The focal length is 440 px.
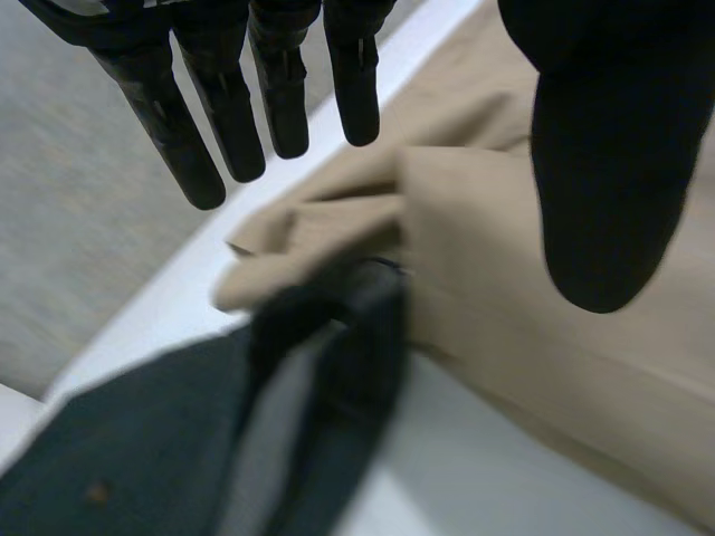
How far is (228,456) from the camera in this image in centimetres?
22.5

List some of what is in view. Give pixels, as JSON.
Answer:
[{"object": "tan cloth", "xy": [503, 303]}]

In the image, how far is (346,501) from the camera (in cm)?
19.9

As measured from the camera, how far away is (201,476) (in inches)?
9.32

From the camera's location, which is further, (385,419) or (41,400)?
(41,400)

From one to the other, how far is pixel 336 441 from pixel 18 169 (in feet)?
1.91

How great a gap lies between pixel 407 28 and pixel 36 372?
0.76m

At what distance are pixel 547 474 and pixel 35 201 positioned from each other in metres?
0.66

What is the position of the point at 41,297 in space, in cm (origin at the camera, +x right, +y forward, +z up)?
(-44.0, 60.3, -3.6)

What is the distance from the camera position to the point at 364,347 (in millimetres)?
213

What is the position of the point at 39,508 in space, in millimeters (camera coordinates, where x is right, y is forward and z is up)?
(-204, 279, -152)

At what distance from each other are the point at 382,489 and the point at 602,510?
89mm

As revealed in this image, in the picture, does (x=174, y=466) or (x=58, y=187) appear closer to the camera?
(x=174, y=466)

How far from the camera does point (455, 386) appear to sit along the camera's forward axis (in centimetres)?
21.1

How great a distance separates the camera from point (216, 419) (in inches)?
9.96

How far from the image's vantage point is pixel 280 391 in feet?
0.70

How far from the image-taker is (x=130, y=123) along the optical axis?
0.59 metres
